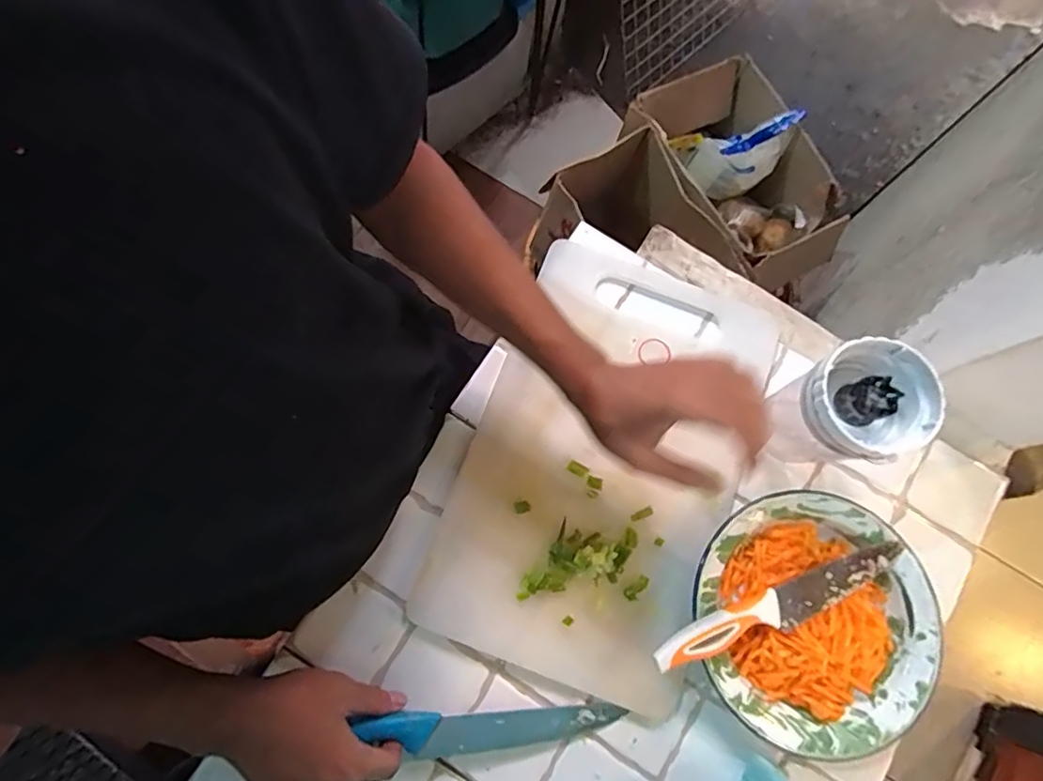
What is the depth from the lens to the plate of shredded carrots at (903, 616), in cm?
50.3
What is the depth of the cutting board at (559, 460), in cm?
54.4
